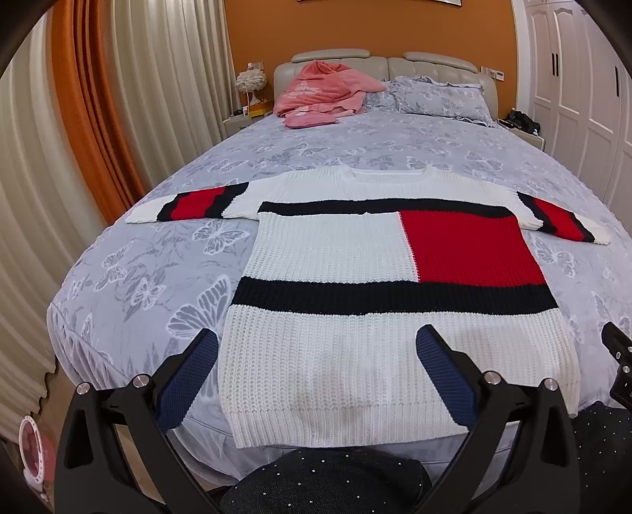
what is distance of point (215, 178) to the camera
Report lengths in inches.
23.6 inches
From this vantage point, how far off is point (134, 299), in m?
0.294 metres
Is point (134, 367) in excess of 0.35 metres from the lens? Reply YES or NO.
NO
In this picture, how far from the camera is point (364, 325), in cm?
23.4 centimetres
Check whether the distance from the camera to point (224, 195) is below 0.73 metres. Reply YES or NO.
YES
